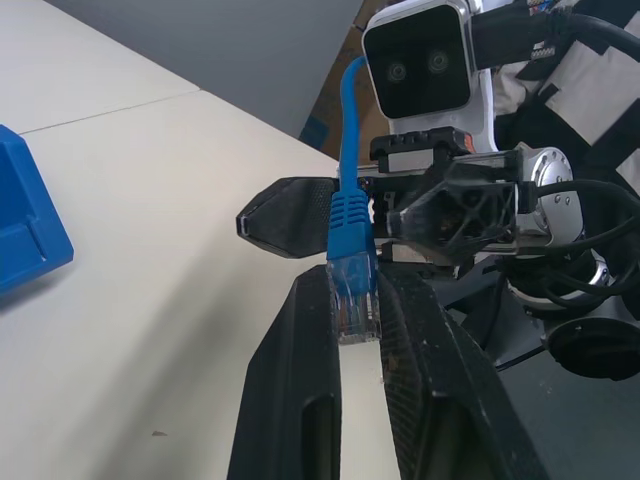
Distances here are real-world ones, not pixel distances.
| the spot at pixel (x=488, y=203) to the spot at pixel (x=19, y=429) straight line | 20.3 cm |
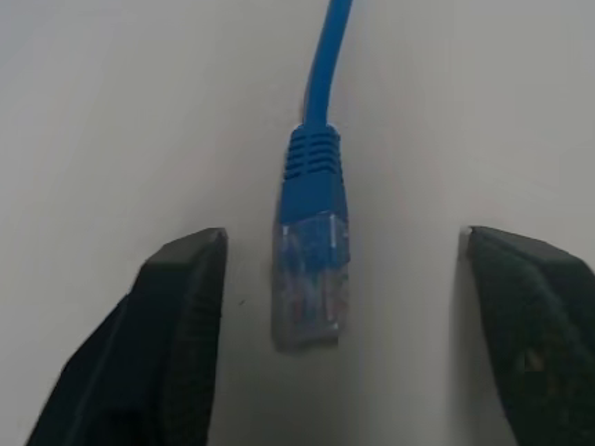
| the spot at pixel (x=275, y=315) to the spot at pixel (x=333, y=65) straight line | 5.7 cm |
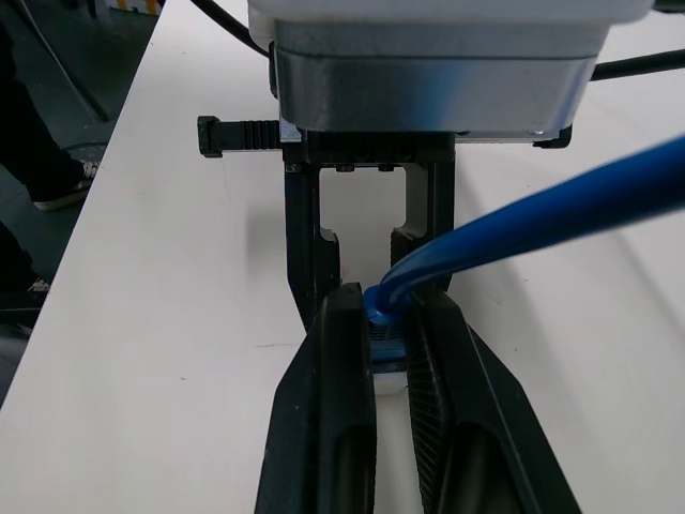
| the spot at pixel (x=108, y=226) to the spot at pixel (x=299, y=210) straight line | 10.3 cm |
